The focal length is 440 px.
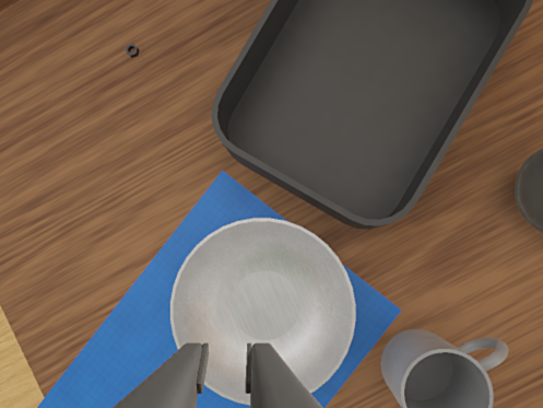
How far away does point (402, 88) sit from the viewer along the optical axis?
489mm

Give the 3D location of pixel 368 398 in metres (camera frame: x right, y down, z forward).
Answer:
(0.104, 0.208, 0.459)

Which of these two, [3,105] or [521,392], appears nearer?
[521,392]

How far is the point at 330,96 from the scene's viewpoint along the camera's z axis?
494 mm

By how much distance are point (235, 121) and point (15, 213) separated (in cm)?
27.8

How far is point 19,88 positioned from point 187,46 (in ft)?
0.681

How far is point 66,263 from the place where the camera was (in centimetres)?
49.8

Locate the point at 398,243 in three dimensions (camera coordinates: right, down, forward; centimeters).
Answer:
(13.7, 4.3, 47.4)

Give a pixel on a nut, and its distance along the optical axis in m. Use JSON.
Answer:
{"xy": [131, 47], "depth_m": 0.516}

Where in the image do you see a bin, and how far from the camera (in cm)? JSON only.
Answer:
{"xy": [367, 79], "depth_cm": 49.3}

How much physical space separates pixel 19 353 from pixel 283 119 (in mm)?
1271

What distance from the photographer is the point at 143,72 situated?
20.29 inches

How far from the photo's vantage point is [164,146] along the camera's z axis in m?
0.504

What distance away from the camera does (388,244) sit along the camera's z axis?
475mm

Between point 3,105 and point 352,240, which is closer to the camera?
point 352,240

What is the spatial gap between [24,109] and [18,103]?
0.012 meters

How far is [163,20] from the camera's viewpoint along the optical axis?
1.707 ft

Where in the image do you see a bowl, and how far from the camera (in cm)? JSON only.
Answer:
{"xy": [263, 303], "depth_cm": 47.3}

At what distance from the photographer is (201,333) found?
1.505 feet

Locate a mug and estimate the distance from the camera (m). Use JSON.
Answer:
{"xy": [441, 381], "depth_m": 0.452}
